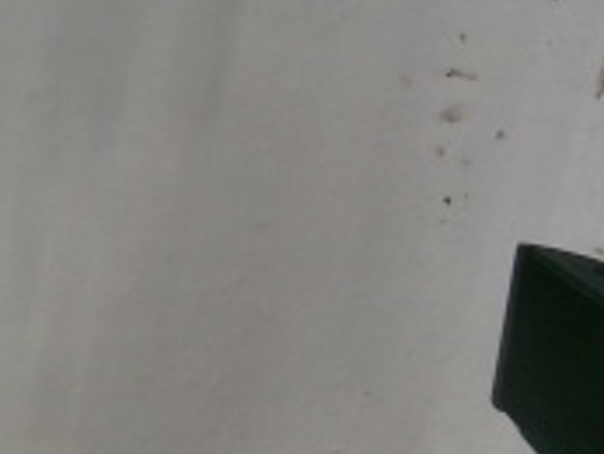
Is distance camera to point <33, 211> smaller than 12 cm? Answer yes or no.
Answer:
No
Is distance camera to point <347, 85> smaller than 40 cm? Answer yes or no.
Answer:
Yes
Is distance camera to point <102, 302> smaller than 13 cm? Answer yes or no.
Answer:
No
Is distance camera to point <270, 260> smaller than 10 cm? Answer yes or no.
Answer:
No
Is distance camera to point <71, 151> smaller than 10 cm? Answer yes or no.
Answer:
No
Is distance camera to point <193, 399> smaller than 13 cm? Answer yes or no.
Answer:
No
